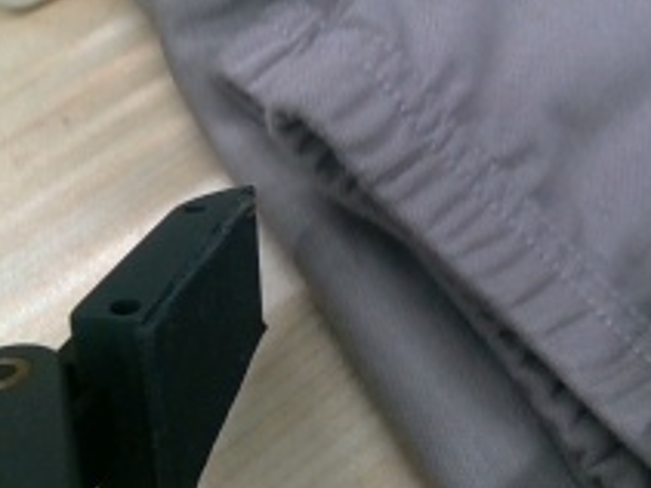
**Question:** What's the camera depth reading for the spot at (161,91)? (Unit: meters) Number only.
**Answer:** 0.133

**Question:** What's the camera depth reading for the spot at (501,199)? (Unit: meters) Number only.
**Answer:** 0.094

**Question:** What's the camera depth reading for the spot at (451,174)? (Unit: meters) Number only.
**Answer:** 0.093

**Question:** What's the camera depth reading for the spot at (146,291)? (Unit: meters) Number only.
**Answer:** 0.071

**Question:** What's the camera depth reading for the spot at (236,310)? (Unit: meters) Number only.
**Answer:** 0.087

